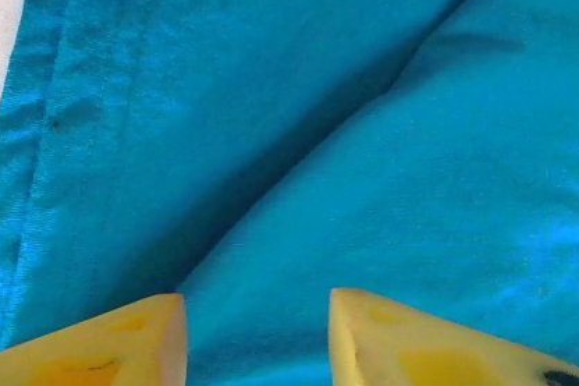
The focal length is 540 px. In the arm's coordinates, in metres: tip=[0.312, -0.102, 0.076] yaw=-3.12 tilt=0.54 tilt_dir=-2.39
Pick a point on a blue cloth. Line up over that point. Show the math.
Blue cloth: pixel (251, 123)
Spot straight below the gripper: (167, 226)
Error right in the image ≈ 0.025 m
Error up in the image ≈ 0.027 m
Image right, in the arm's axes = (cos(yaw), sin(yaw)) = (cos(-3.12), sin(-3.12)) = (-1.000, -0.022)
Image up, in the arm's axes = (-sin(yaw), cos(yaw)) = (0.022, -1.000)
Move = error right * image right + error up * image up = 0.025 * (-1.000, -0.022) + 0.027 * (0.022, -1.000) = (-0.024, -0.028) m
Target = tip + move = (0.312, -0.102) + (-0.024, -0.028) = (0.288, -0.130) m
Distance to move = sqrt((-0.024)^2 + (-0.028)^2) = 0.037 m
Lined up before moving (within 0.02 m)? 0.037 >= 0.02, so no
